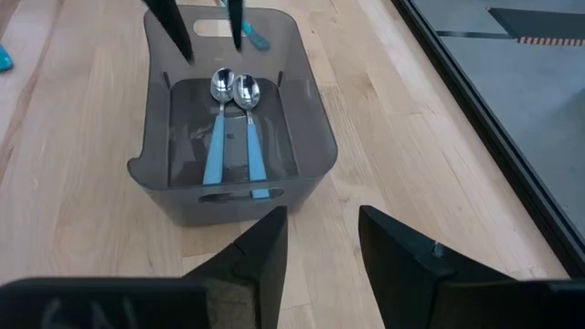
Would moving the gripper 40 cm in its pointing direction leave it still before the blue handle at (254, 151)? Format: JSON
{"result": false}
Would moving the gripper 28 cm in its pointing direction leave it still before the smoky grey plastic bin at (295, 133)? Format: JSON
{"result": false}
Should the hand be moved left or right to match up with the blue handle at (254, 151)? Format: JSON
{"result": "left"}
